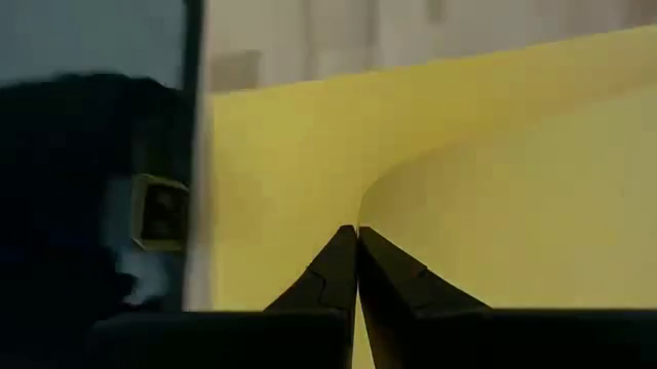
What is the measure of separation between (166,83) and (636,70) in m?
0.32

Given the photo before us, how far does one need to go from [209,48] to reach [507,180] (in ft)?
0.78

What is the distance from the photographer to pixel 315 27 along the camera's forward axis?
0.802ft

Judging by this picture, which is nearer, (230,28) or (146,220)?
(146,220)

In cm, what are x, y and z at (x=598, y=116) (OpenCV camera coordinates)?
(15.5, -4.0, 18.8)

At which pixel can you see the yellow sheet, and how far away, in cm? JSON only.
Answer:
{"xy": [359, 209], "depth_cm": 21.4}

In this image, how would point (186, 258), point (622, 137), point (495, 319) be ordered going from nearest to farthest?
1. point (495, 319)
2. point (622, 137)
3. point (186, 258)

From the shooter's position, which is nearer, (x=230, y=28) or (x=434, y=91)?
(x=434, y=91)

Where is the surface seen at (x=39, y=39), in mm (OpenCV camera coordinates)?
(-276, -141, 319)

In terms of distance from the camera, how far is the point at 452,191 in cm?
20.2

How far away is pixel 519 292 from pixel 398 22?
0.615ft

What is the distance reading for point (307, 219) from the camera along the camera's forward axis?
22.0 centimetres

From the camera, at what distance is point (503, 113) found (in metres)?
0.20

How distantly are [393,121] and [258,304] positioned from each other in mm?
149

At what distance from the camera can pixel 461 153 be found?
204 millimetres

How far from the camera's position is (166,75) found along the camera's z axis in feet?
0.89

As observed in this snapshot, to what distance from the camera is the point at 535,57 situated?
0.659ft

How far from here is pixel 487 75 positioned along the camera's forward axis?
20.7 cm
